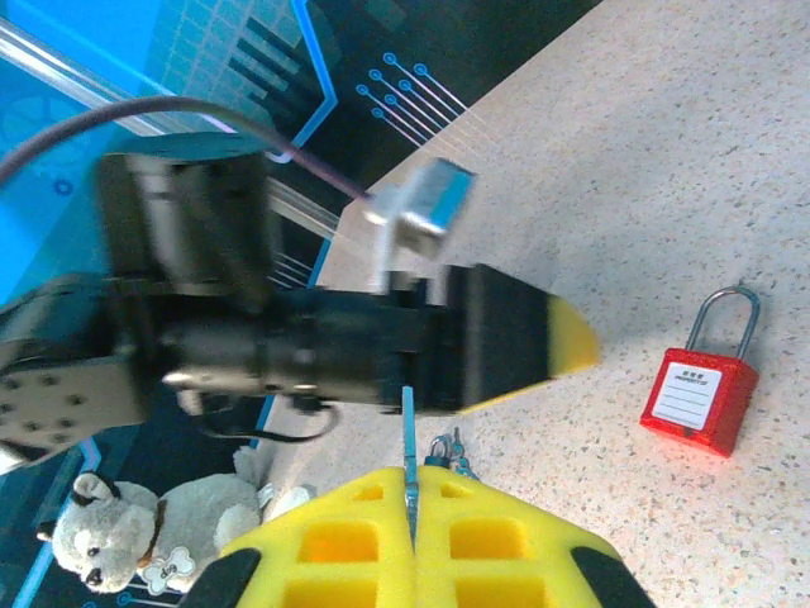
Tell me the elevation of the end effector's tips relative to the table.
The drop is 0.20 m.

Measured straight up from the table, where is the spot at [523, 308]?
It's 0.13 m up.

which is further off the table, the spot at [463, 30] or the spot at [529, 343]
It's the spot at [529, 343].

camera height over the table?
The camera is at 0.26 m.

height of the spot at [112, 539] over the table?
It's 0.16 m up.

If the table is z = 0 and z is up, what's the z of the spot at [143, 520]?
It's 0.14 m up.

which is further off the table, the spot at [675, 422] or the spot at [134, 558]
The spot at [134, 558] is higher.

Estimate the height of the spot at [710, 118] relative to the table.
Its height is 0.00 m.

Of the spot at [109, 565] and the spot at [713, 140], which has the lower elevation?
The spot at [713, 140] is lower.

